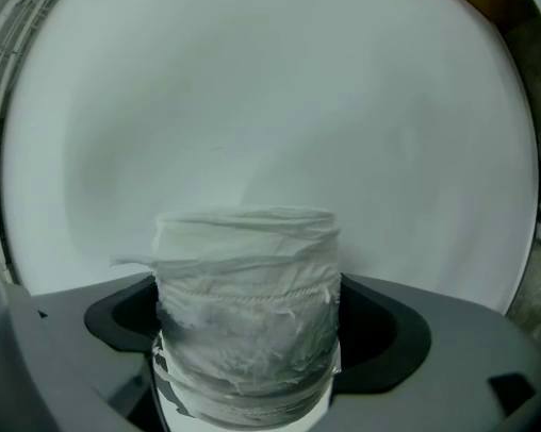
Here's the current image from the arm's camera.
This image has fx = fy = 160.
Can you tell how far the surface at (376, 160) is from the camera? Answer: About 13.3 centimetres
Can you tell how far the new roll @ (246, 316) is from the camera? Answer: About 5.8 centimetres
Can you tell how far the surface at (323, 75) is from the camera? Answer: About 11.6 centimetres
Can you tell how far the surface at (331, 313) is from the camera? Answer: About 7.2 centimetres
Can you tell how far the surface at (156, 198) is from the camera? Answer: About 13.7 centimetres
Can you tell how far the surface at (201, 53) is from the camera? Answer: About 10.6 centimetres
